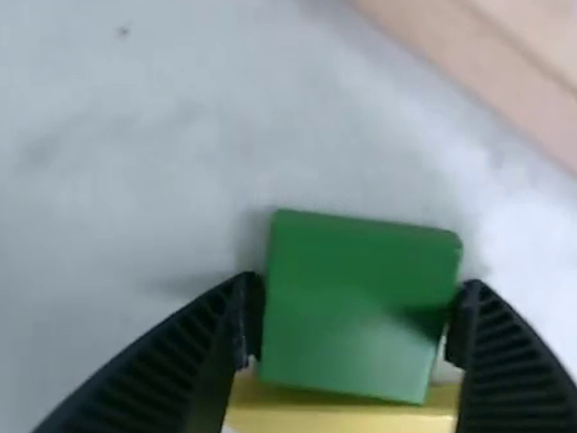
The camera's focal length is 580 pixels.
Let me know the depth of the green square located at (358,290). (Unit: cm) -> 11.1 cm
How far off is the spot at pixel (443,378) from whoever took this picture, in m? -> 0.128 m
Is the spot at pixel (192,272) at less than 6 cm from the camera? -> No
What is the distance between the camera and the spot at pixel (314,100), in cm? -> 10.4 cm
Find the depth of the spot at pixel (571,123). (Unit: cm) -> 9.8 cm
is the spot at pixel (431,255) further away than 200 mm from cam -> No
